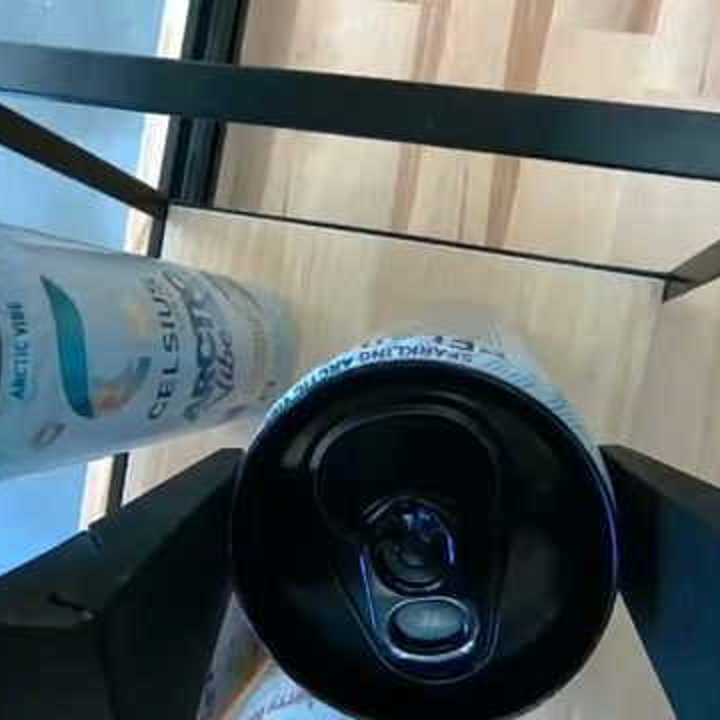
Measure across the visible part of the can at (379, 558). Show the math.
Physical size ~ 5.5 cm
Edges: (251, 623), (596, 450)
Apparent size = sqrt((596 - 251)**2 + (623 - 450)**2) = 386 px
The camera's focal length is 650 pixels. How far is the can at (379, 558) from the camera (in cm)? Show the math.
Depth = focal length * physical size / apparent size = 650 * 5.5 / 386 = 9.3 cm
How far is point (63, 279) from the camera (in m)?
0.127
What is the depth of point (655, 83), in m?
0.268
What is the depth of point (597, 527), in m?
0.088
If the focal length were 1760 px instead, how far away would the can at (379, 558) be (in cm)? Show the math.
Depth = focal length * physical size / apparent size = 1760 * 5.5 / 386 = 25.1 cm
